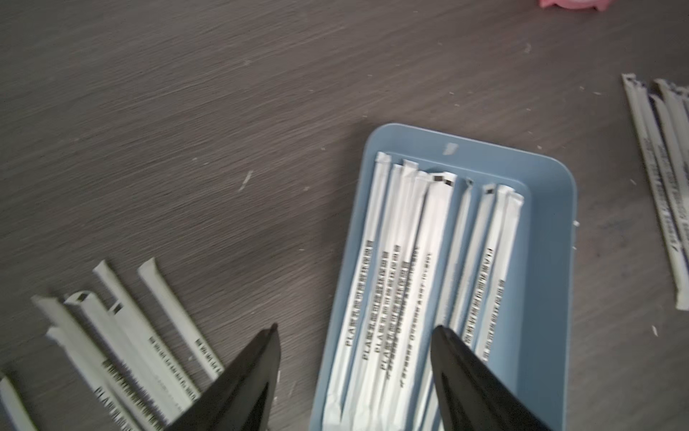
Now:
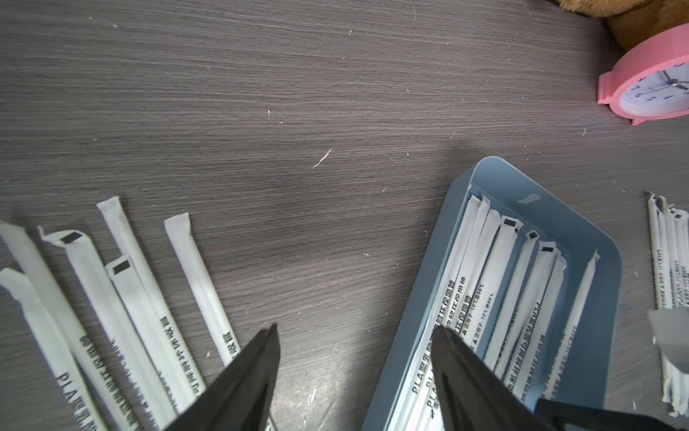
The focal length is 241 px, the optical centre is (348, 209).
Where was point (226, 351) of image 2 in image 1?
[200, 353]
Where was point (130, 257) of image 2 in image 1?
[122, 300]
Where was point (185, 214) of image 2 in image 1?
[151, 259]
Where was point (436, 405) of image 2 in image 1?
[390, 367]
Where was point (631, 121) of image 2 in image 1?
[594, 8]
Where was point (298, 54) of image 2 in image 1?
[208, 101]
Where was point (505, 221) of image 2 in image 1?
[434, 178]
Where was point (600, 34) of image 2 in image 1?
out of view
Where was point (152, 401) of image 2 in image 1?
[156, 398]
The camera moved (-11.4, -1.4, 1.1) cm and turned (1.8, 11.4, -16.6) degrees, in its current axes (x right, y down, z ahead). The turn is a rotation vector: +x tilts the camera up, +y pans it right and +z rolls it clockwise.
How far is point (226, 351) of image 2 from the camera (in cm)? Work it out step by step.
Match in image 1: (200, 353)
Lens distortion: small, but non-square pixels can throw off triangulation
Estimated depth ≈ 16.5 cm
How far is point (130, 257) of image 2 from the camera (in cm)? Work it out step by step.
Match in image 1: (122, 300)
Lens distortion: small
Without the rotation = (122, 300) rotated by (-1.8, -11.4, 16.6) degrees = (-19, 238)
Parallax in x = -19 - 130 = -149 px
Pixels from centre = -19 - 348 = -367 px
Depth = (focal length · move right - pixels from centre · move ahead) / parallax = (241 · (-11.4) - (-367) · 1.1) / (-149) = (-2747.4 - (-403.7)) / (-149) = -2343.7 / (-149) = 15.7 cm
